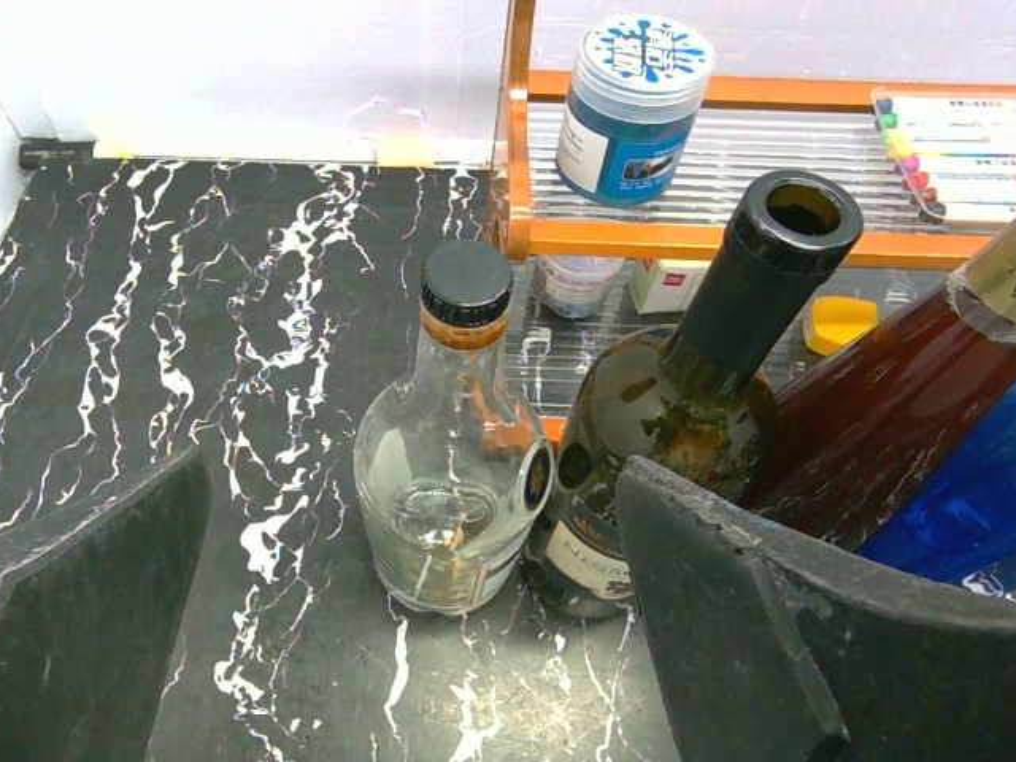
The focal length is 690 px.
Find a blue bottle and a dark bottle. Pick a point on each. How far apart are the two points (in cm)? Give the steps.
Blue bottle: pixel (999, 523), depth ≈ 26.0 cm
Dark bottle: pixel (672, 405), depth ≈ 23.6 cm
Difference in the image plane ≈ 14.3 cm
Depth difference = 26.0 - 23.6 = 2.4 cm
Distance = √(difference in the image plane² + depth difference²) = √(14.3² + 2.4²) = 14.5 cm
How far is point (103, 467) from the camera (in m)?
0.45
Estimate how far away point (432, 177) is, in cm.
59.7
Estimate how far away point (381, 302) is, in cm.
52.3
